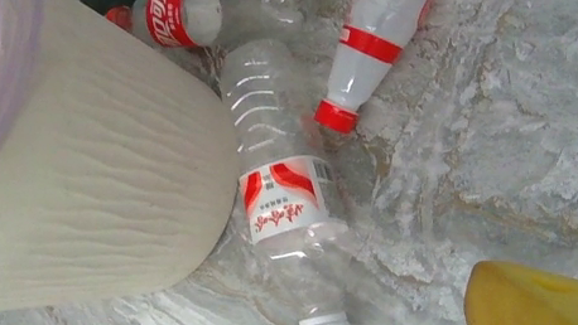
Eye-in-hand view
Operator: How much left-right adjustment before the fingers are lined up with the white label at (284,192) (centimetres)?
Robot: 4.3 right
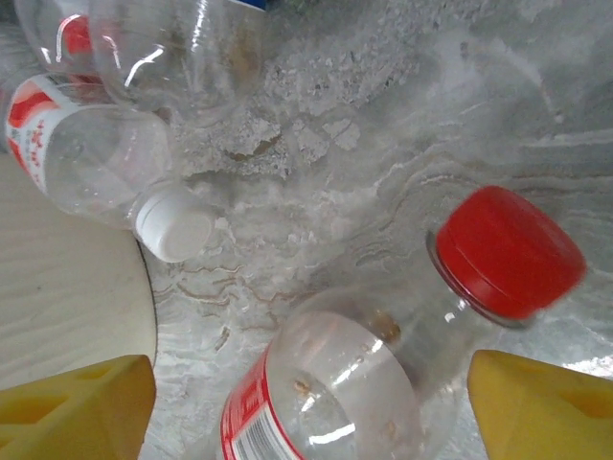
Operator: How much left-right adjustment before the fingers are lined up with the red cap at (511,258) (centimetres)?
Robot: 4.7 right
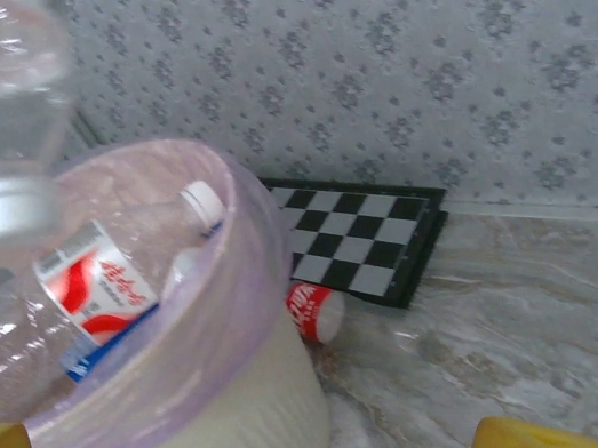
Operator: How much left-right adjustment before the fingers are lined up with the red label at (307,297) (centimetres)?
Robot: 6.7 right
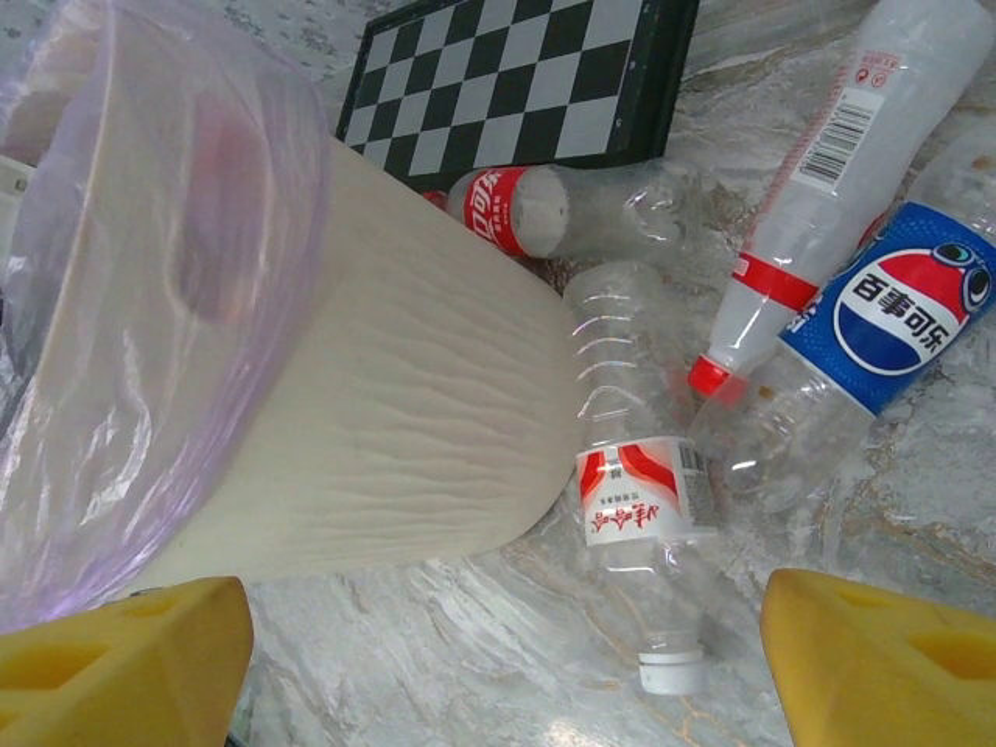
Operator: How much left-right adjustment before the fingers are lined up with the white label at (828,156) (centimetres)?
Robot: 15.2 right
